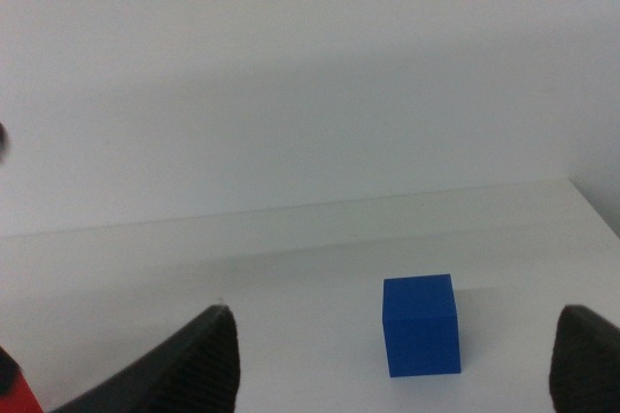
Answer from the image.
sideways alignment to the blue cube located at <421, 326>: 3 centimeters right
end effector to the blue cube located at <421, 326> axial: 19 centimeters
